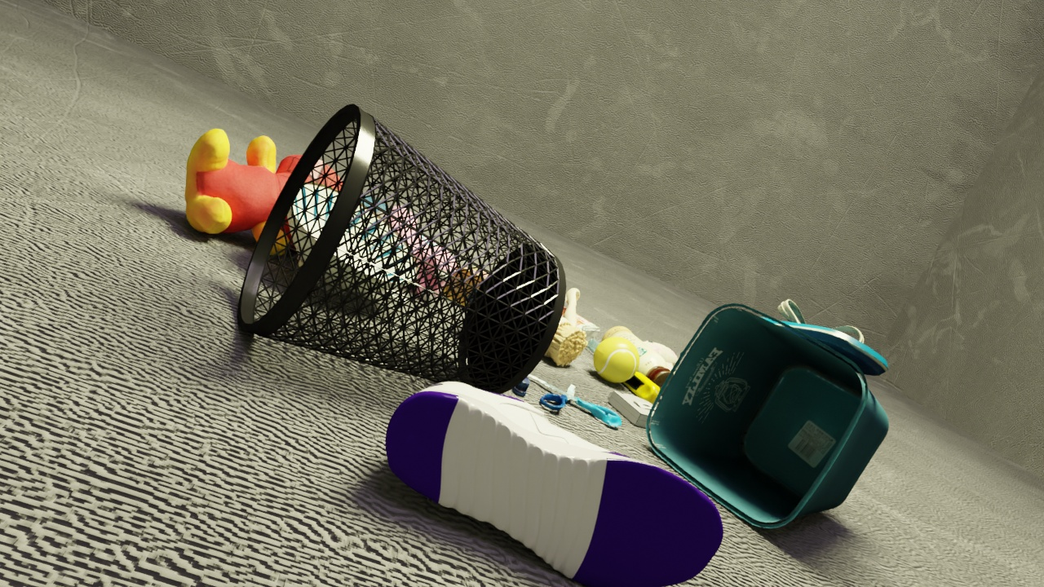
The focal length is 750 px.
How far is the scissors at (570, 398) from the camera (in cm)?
87.0
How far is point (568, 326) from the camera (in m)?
1.089
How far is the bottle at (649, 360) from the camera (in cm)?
114.2
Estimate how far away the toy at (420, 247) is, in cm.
106.4
